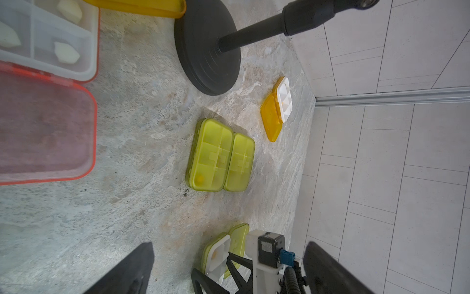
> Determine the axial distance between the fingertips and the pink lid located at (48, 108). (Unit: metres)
0.060 metres ahead.
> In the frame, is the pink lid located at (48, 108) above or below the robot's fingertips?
In the frame, the pink lid located at (48, 108) is above the robot's fingertips.
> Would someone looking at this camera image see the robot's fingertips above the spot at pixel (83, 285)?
Yes.
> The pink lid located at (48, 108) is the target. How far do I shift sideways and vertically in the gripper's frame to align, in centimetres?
It's 13.2 centimetres left and 6.2 centimetres up.
